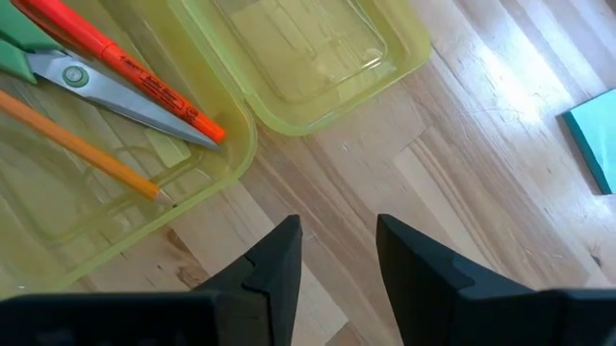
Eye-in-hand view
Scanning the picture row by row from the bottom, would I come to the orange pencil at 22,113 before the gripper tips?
No.
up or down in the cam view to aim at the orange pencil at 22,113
Up.
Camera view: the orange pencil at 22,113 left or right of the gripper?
Left.
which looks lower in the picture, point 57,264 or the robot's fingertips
Point 57,264.
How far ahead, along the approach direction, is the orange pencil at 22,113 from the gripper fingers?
5.6cm.
